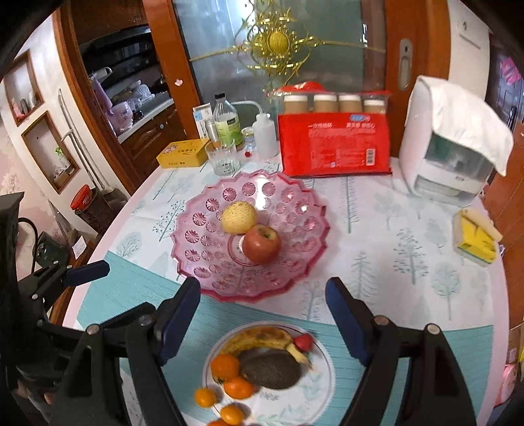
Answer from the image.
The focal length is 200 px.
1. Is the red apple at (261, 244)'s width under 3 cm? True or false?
False.
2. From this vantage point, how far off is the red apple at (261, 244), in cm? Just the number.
32.0
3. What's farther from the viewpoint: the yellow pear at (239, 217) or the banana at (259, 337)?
yellow pear
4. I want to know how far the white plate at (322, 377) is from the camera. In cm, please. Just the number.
22.6
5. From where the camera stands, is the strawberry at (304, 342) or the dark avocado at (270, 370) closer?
dark avocado
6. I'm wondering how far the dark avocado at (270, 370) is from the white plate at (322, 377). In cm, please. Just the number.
9.4
